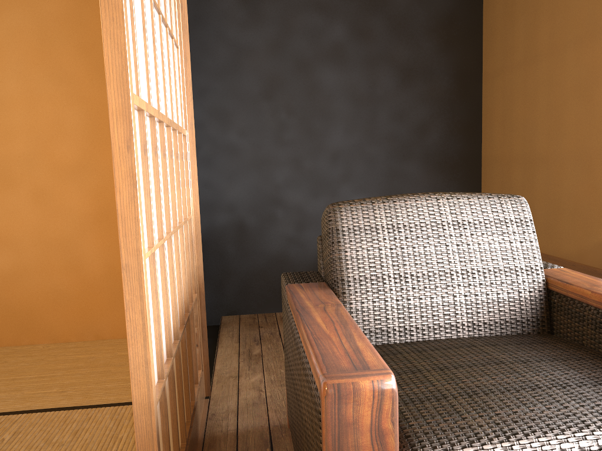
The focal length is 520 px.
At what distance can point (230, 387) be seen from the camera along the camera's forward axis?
2.08 meters

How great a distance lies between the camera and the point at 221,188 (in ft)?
9.91

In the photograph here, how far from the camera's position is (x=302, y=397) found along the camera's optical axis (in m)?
1.15

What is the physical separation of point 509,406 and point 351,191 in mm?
2226

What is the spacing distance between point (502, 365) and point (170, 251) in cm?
85

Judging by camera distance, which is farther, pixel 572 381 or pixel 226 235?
pixel 226 235

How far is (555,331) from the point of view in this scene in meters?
1.47

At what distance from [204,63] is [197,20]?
232 mm

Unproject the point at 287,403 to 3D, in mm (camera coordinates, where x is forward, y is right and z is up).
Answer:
(1678, -43, -541)

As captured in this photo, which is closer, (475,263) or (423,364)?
(423,364)

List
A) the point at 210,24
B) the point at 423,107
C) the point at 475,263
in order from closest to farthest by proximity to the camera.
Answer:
the point at 475,263, the point at 210,24, the point at 423,107

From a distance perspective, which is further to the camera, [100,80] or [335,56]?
[335,56]

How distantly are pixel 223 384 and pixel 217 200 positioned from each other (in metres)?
1.23

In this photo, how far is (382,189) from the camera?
312 cm

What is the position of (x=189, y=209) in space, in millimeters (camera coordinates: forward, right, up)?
(1882, -404, 96)

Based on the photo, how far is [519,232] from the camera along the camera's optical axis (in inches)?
59.5

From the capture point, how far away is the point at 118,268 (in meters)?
2.71

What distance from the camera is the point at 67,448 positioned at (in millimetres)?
1663

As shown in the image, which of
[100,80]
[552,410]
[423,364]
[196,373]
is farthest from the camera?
[100,80]

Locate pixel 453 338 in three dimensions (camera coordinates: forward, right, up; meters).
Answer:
(1.41, 0.41, -0.28)

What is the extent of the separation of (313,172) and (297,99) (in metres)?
0.43

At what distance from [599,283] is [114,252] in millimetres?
2195

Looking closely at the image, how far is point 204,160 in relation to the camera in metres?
2.99
